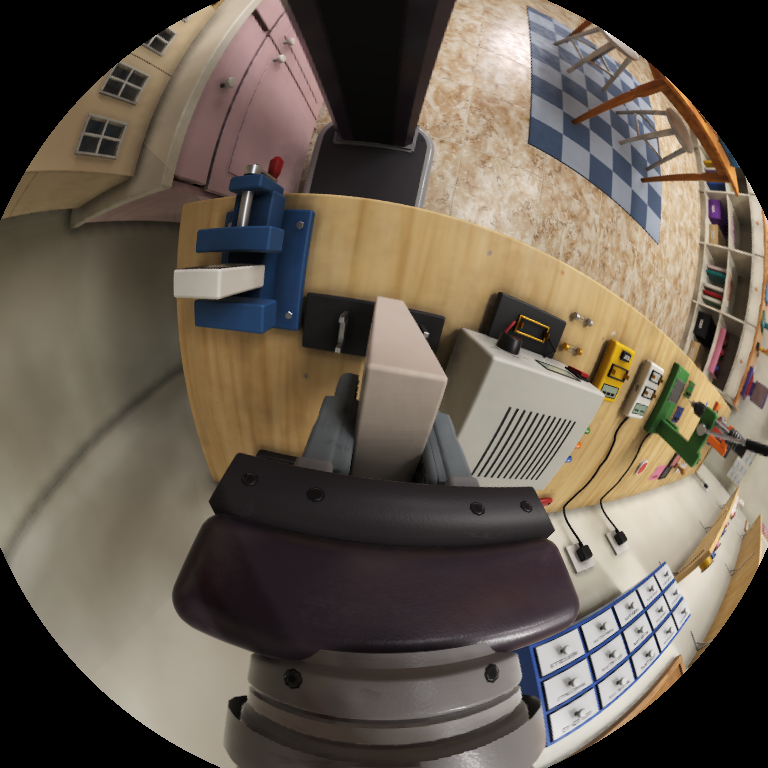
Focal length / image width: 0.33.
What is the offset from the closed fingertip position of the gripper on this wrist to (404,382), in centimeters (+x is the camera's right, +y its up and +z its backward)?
(0.7, 1.0, 7.0)

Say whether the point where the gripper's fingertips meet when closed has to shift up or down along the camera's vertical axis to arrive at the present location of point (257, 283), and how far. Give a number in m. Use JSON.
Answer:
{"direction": "up", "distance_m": 0.110}

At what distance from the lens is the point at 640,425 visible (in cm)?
40.3

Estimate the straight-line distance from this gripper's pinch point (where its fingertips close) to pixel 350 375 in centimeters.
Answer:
2.7

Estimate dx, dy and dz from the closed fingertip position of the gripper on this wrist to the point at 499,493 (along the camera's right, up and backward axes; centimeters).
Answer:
(3.5, -2.4, 8.7)

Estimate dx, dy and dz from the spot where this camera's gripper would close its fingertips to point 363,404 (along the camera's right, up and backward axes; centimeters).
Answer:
(-0.7, 0.2, 6.7)

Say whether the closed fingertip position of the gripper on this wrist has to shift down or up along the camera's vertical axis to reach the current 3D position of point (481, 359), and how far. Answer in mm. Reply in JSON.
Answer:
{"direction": "up", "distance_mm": 33}

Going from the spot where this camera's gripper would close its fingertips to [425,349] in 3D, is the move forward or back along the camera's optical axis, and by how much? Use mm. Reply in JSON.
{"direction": "back", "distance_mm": 47}

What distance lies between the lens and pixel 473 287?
0.283 metres

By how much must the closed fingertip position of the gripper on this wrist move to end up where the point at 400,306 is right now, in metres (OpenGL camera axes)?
(0.014, 0.075, -0.053)

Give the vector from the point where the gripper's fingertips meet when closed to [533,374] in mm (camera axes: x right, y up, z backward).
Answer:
(146, 19, -63)

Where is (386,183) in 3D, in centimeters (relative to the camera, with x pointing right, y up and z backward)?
(0.8, 63.5, -62.0)

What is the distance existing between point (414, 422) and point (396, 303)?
0.508 ft

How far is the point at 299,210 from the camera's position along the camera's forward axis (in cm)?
22.7

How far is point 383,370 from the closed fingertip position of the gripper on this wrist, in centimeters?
7.3

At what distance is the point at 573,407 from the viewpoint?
0.771 ft

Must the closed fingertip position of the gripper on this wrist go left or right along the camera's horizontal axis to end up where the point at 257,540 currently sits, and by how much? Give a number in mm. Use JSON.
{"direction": "left", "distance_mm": 26}

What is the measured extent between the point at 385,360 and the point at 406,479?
0.054 meters

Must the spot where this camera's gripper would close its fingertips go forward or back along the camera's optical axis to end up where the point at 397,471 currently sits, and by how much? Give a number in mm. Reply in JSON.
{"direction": "back", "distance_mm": 51}
